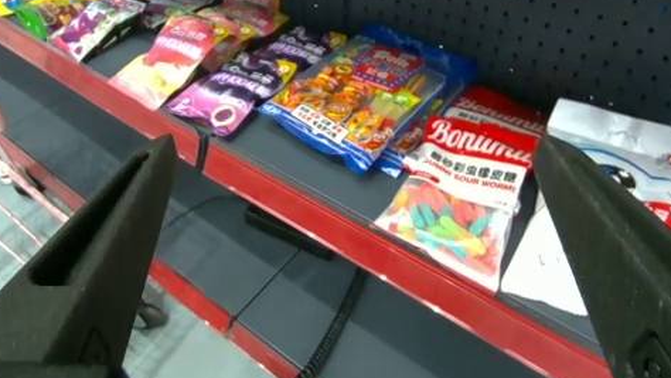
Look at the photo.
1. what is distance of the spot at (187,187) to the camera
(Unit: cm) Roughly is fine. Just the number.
107
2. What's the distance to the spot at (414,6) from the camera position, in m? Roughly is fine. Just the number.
0.63
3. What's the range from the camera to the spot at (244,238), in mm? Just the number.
978
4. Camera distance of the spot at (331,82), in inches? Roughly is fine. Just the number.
23
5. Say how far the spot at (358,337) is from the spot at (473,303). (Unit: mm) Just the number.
446
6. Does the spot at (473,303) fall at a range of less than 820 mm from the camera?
yes
